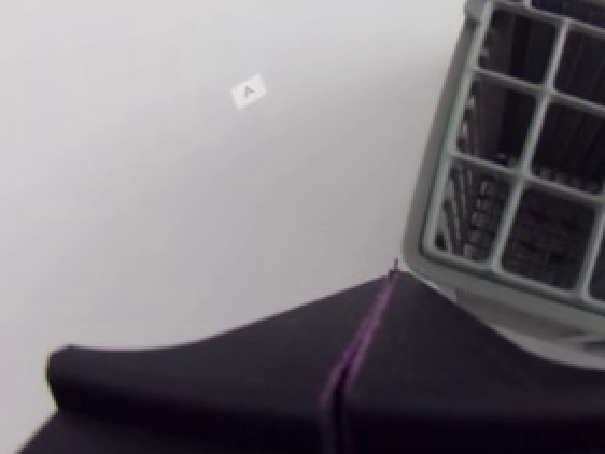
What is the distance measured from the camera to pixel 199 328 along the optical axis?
22.9 cm

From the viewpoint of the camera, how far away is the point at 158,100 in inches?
10.77

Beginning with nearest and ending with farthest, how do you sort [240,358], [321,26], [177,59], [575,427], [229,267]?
[575,427]
[240,358]
[229,267]
[321,26]
[177,59]

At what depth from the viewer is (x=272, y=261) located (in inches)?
8.90

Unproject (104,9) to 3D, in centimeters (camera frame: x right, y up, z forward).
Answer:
(-15.6, 15.1, 31.8)

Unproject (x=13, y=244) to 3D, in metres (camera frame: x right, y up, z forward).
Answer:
(-0.194, -0.018, 0.285)

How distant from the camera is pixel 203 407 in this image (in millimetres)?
42

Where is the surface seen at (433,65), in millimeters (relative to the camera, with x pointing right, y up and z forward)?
(64, 80, 226)

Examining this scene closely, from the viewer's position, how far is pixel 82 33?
1.041ft

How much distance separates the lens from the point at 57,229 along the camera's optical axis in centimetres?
27.4

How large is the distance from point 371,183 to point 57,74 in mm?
250

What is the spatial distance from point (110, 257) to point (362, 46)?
0.582 feet

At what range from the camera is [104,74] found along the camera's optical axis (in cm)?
29.6

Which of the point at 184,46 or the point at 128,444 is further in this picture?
the point at 184,46

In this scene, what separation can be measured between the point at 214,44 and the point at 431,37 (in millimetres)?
128

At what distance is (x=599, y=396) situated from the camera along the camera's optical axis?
3.7 centimetres

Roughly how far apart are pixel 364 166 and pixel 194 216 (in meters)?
0.090

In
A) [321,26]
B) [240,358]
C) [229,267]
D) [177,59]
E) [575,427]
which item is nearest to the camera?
[575,427]

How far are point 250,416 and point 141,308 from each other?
0.217 m

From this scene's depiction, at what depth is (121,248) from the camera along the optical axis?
0.835ft

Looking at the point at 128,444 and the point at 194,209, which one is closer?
the point at 128,444

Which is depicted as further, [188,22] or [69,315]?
[188,22]

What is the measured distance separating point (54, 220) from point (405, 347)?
0.272 metres
